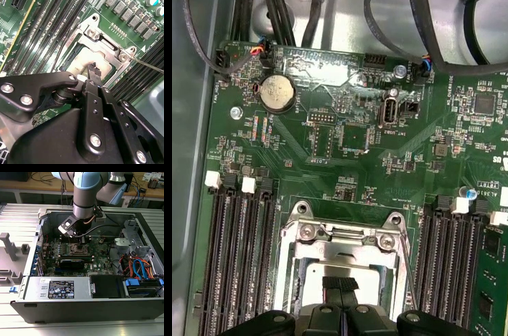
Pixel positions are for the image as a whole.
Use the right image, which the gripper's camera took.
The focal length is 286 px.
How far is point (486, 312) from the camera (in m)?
0.148
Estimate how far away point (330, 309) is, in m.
0.112
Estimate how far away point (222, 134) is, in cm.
17.2
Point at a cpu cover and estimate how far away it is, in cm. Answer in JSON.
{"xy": [339, 234], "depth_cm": 16.4}
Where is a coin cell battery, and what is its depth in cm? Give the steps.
Position in the image: (277, 91)
Edge pixels: (268, 75), (286, 111)
Span in pixels = √((286 − 268)² + (111 − 75)²) = 40 px
Real span ≈ 2.3 cm
Depth = focal length × real span ÷ span in pixels = 286 × 2.3 ÷ 40 = 16.4 cm
